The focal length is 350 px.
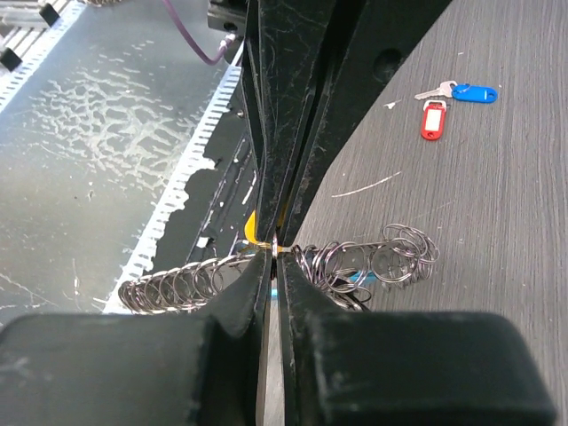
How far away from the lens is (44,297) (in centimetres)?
37.7

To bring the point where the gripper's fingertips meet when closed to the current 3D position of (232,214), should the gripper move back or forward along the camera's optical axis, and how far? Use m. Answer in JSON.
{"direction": "forward", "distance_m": 0.238}

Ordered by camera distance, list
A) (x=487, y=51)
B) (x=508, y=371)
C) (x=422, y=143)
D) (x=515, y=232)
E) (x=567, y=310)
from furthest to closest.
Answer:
(x=487, y=51) > (x=422, y=143) > (x=515, y=232) > (x=567, y=310) > (x=508, y=371)

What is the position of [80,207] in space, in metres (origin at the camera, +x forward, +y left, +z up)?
(0.425, 0.244, 0.012)

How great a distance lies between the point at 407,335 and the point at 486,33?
550 mm

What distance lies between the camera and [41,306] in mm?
372

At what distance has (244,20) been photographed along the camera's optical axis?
143mm

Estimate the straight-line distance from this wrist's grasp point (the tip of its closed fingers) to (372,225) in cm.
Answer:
22.9

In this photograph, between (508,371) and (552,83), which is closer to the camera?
(508,371)

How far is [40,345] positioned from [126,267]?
0.375 meters

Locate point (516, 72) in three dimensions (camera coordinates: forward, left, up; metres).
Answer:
(0.413, -0.285, 0.173)

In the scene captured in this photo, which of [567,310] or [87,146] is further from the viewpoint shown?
[87,146]

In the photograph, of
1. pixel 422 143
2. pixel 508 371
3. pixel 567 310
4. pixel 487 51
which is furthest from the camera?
pixel 487 51

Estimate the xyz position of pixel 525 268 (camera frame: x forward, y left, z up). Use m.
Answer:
(0.314, -0.224, -0.047)

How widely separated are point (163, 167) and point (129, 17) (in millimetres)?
342

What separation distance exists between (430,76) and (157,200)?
0.367m

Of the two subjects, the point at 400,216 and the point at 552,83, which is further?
the point at 552,83

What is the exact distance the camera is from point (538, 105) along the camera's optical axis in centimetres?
38.8

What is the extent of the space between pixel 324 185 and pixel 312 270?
0.829 ft

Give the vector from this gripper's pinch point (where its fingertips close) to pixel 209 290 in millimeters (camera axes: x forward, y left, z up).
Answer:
(14, 31, -17)

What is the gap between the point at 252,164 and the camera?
1.358 ft

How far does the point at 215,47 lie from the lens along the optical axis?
51.8cm

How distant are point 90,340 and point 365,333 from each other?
27 millimetres

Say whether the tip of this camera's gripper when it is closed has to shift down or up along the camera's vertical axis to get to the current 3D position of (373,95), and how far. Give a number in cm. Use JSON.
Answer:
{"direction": "up", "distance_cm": 5.4}

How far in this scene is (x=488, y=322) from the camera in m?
0.034

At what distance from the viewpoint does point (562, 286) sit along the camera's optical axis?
0.302 m

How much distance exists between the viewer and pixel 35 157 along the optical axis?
0.476 meters
